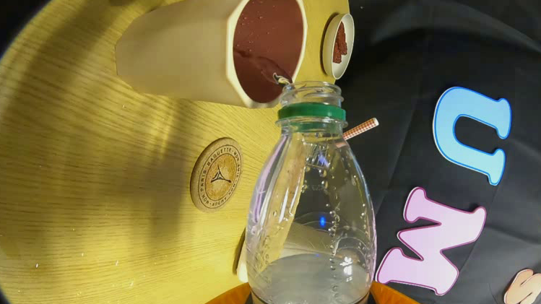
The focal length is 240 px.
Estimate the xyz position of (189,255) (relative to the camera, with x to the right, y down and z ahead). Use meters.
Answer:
(-0.108, 0.142, 0.260)

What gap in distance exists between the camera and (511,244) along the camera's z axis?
42.3 cm

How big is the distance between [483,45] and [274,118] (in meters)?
0.916

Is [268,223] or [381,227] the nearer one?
[268,223]

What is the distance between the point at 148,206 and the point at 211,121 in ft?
0.435

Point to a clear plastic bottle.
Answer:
[310, 202]

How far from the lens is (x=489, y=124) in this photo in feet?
1.726

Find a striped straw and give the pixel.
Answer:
(360,127)

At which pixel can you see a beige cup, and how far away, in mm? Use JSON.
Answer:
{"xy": [191, 51], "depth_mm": 95}

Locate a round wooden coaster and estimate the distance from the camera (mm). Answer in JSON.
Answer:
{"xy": [216, 175], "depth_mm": 290}

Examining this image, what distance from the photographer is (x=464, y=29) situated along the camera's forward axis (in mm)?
580

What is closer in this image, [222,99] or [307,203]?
[307,203]

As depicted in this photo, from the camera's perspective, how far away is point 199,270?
0.284 metres

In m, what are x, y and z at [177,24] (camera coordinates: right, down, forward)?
(-0.046, -0.069, 0.089)

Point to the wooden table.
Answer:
(76, 217)

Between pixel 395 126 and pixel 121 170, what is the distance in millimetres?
699

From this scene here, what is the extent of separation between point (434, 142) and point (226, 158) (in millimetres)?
620

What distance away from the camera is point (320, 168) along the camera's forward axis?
0.094 meters

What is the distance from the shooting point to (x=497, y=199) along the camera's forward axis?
1.584 ft

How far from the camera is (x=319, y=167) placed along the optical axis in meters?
0.094

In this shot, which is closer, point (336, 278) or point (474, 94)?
point (336, 278)

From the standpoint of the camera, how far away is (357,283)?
0.082 metres

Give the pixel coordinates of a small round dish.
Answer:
(339, 45)
